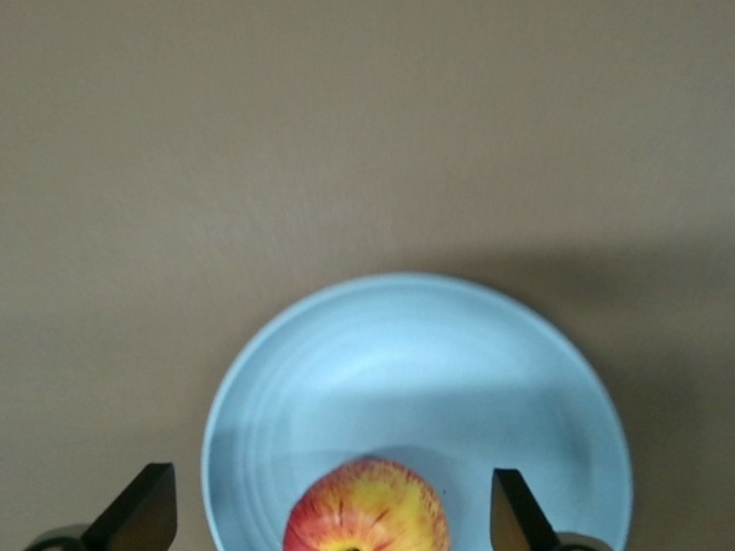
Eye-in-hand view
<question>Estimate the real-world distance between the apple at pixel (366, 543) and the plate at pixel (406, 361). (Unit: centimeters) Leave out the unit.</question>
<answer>8.7</answer>
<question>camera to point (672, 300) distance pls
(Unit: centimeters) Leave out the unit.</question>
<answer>25.2</answer>
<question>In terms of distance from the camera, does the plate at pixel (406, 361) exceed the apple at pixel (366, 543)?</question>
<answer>yes</answer>
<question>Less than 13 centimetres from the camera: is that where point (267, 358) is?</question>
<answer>no</answer>
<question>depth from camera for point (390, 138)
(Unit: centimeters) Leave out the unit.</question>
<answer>26.7</answer>
